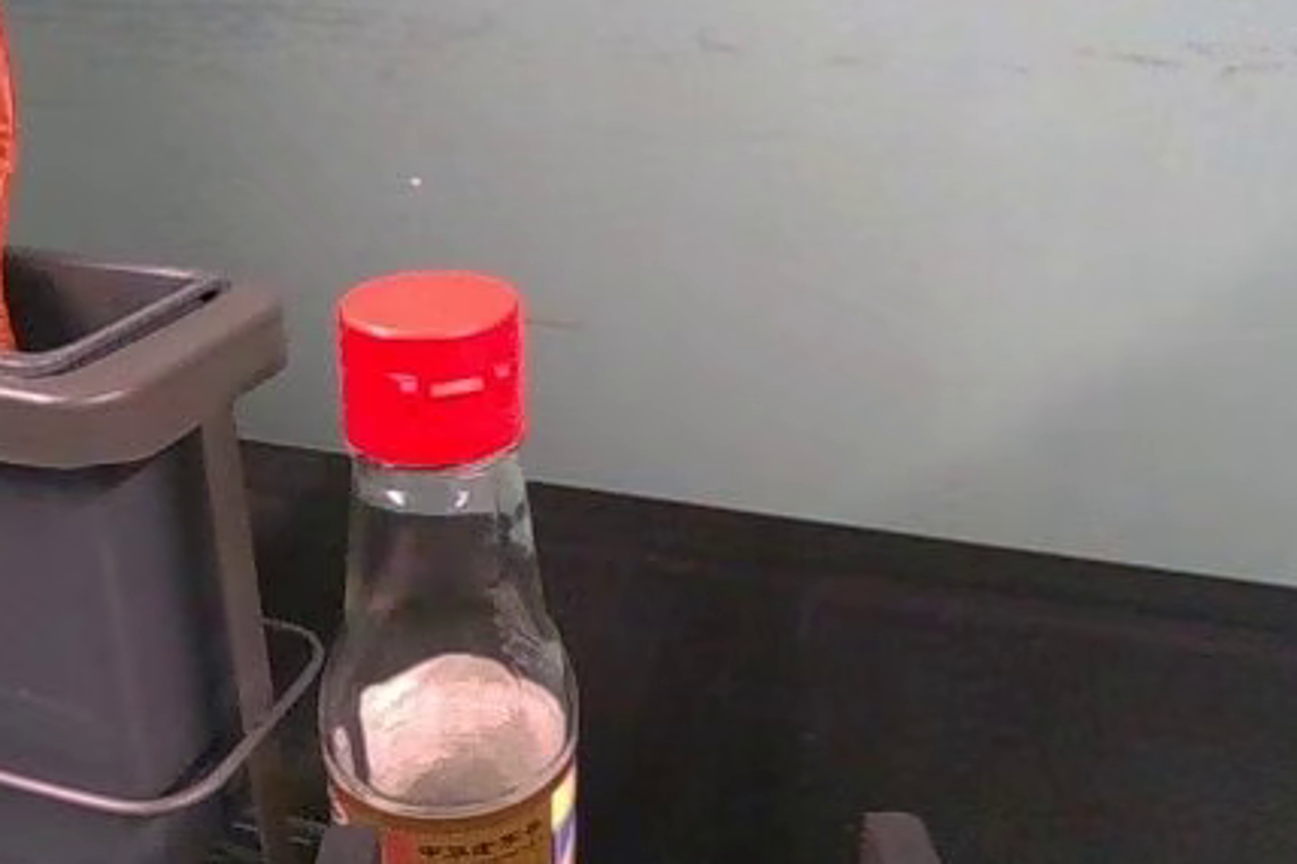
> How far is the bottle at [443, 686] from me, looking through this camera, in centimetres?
20.0 cm
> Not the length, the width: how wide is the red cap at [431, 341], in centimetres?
2.7 cm
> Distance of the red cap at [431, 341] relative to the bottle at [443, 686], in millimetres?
62 mm
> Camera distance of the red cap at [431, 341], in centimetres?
17.3 cm
